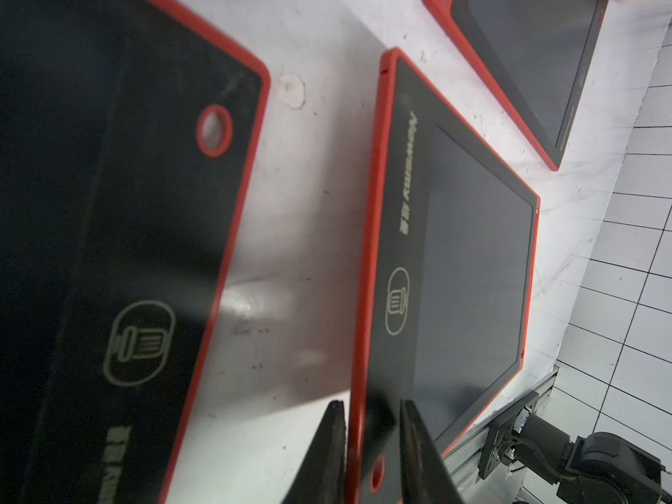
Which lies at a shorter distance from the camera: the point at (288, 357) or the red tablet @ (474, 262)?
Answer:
The point at (288, 357)
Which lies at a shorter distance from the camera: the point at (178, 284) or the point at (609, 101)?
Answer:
The point at (178, 284)
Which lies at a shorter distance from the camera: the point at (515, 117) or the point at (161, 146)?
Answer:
The point at (161, 146)
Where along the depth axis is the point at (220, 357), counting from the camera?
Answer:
Roughly 91 mm
